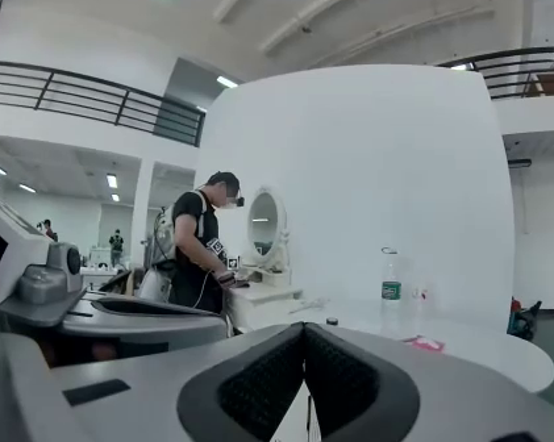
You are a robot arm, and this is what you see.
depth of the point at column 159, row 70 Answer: 339.0cm from the camera.
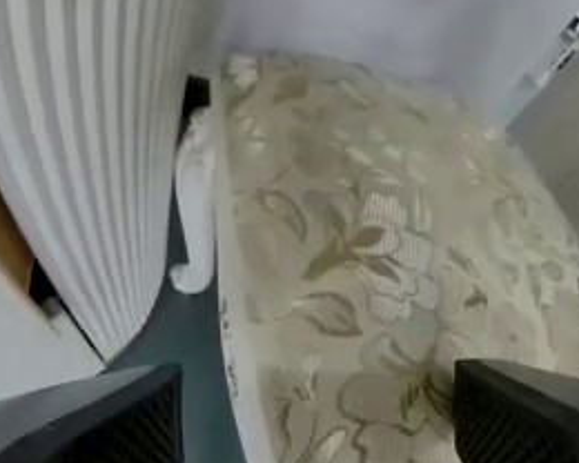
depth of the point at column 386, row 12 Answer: 51.2cm from the camera.
